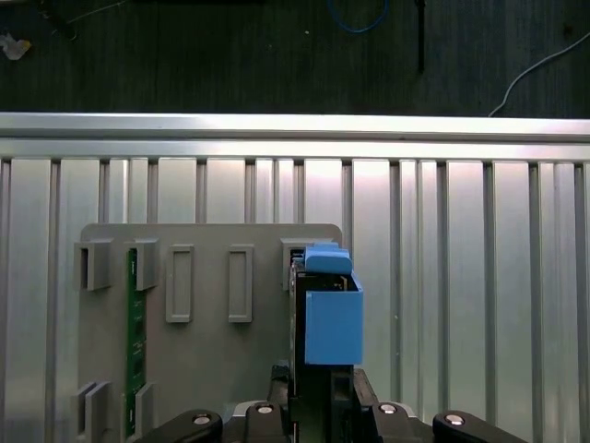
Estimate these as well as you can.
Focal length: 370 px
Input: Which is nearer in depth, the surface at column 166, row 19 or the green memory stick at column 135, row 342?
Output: The green memory stick at column 135, row 342, by the look of it.
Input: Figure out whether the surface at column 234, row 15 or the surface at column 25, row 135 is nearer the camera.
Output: The surface at column 25, row 135 is the nearer one.
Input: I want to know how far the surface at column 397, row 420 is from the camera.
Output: Somewhere near 10 cm.
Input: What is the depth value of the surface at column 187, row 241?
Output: Around 29 cm.
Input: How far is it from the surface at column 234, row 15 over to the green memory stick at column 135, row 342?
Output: My estimate is 117 cm.
